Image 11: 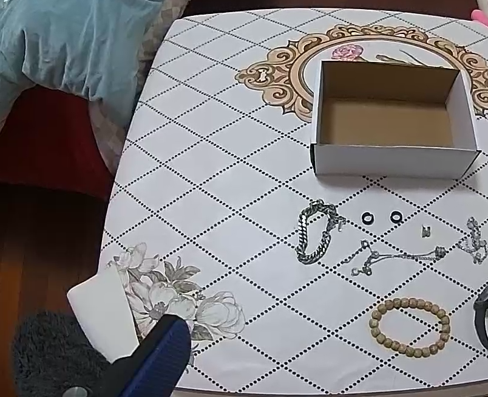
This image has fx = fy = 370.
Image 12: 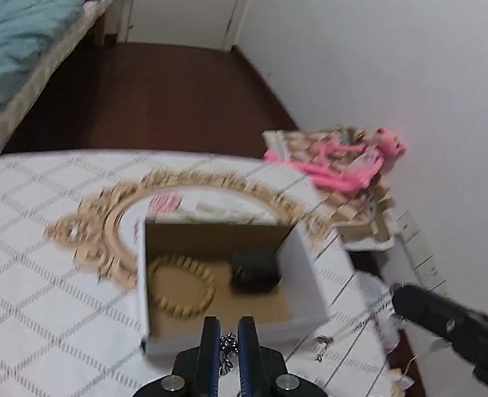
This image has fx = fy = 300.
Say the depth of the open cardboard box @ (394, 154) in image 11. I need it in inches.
14.3
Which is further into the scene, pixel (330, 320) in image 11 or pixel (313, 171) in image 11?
pixel (313, 171) in image 11
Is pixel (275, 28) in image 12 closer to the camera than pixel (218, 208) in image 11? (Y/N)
N.
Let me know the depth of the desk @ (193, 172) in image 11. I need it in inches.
18.5
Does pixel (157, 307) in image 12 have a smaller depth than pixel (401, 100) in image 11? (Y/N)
Y.
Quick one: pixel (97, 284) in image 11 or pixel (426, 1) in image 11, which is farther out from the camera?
pixel (426, 1) in image 11
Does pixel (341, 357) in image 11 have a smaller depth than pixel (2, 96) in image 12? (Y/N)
Y.
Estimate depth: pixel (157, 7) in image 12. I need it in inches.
73.2
